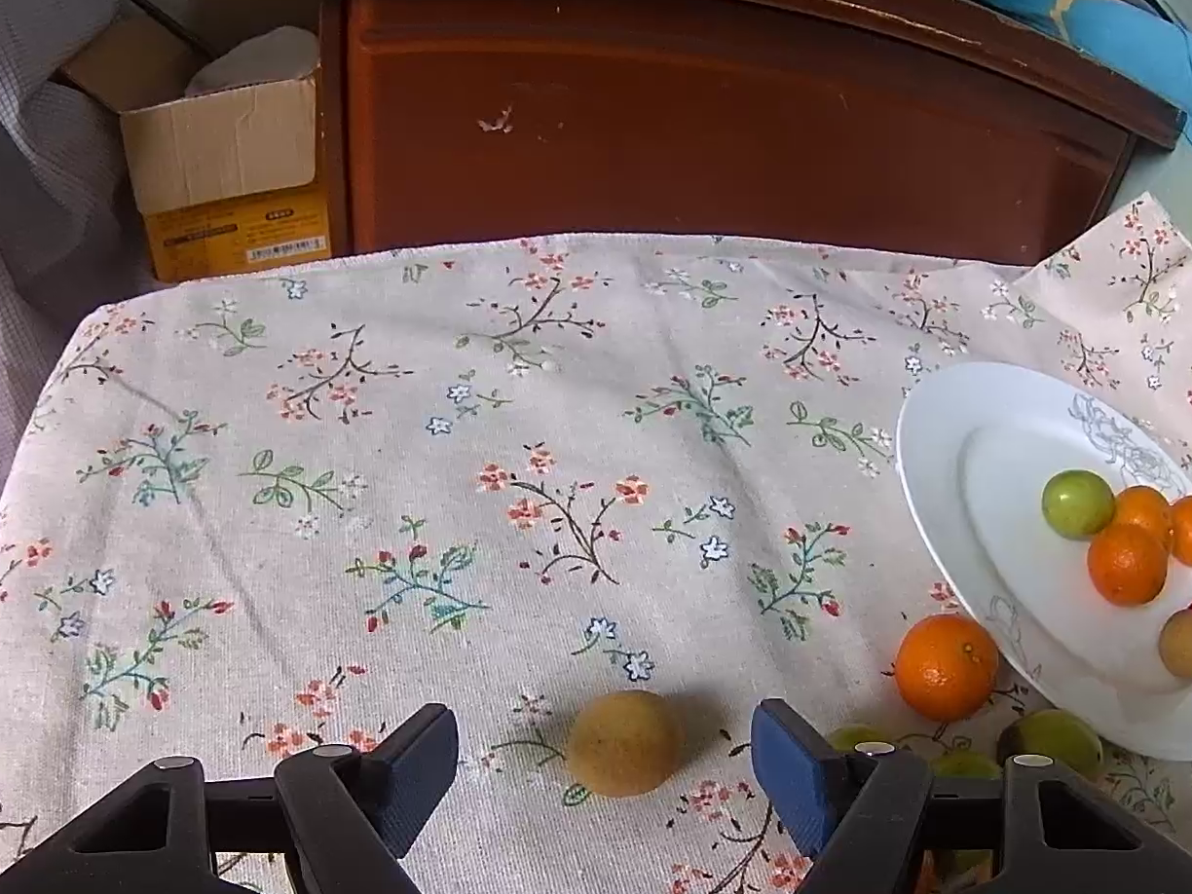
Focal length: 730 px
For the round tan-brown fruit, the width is 0.029 m.
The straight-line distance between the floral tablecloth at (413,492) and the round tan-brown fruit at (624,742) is 0.113 m.
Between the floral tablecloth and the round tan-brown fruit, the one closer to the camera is the round tan-brown fruit.
